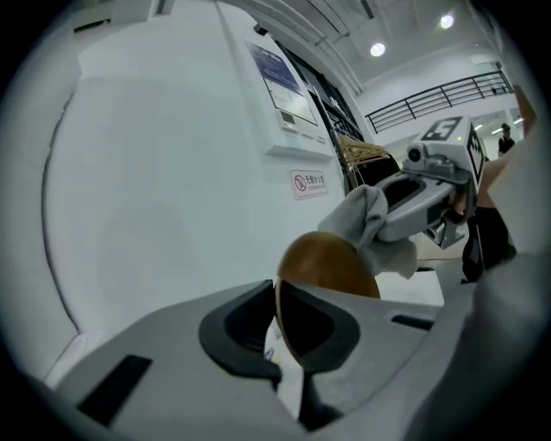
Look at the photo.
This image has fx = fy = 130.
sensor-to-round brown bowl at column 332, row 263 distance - 13.2 centimeters
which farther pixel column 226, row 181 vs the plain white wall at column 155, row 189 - pixel column 226, row 181
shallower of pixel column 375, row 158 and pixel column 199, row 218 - pixel column 199, row 218
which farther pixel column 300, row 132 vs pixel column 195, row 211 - pixel column 300, row 132
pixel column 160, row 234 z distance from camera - 21.1 centimeters
